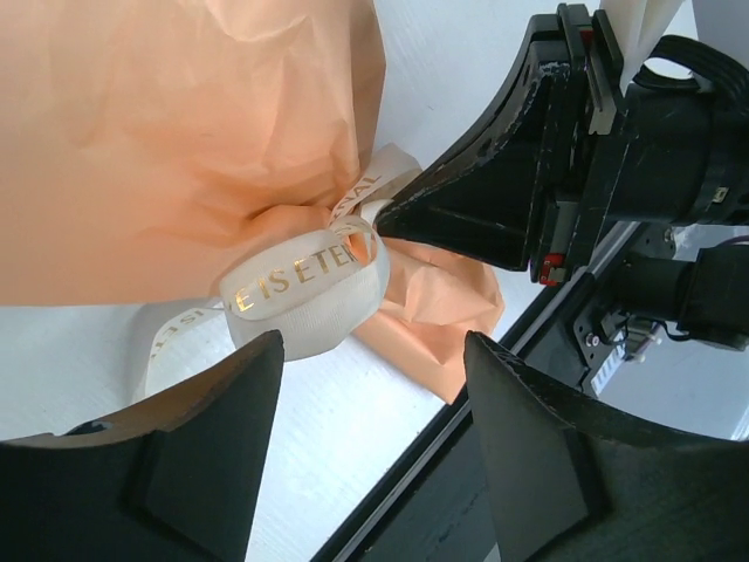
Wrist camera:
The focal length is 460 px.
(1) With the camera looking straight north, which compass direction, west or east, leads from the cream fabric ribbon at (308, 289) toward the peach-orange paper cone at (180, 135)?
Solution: west
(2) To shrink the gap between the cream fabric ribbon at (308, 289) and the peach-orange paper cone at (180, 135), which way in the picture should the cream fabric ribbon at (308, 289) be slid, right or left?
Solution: left
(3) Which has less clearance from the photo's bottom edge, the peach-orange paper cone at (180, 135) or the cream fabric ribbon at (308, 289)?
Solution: the cream fabric ribbon
